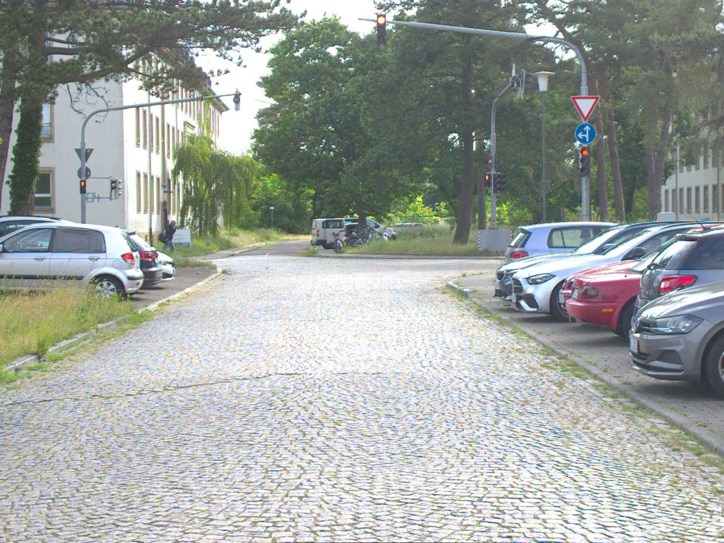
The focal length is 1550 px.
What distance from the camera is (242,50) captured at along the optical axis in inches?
1883

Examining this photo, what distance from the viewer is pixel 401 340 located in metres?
19.7

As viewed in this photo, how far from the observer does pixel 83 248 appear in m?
28.0

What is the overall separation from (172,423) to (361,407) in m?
1.67

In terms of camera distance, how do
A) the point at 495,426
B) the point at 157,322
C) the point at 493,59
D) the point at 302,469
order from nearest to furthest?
the point at 302,469 → the point at 495,426 → the point at 157,322 → the point at 493,59

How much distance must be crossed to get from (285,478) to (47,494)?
4.54ft

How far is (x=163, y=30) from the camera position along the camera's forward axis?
1754 inches

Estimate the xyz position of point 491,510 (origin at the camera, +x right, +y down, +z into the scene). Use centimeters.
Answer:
(68, 124, 810)

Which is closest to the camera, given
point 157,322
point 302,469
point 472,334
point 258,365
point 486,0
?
point 302,469

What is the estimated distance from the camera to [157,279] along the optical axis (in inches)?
1204

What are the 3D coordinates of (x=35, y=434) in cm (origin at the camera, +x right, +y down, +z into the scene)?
(-240, 119, 1140)

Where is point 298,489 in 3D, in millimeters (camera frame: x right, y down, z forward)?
(-356, 1208, 8672)

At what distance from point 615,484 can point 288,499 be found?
2.02 m

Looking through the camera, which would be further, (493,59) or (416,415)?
(493,59)

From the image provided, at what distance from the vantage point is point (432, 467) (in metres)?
9.59

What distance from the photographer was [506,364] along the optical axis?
1684 cm

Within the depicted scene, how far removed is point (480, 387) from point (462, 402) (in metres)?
1.28

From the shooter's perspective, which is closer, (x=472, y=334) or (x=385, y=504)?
(x=385, y=504)

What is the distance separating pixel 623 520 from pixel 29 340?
38.8 ft

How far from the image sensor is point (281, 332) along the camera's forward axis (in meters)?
21.0

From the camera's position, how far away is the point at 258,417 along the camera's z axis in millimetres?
11891

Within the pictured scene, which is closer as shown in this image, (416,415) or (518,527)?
(518,527)

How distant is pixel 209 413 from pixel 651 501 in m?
4.64
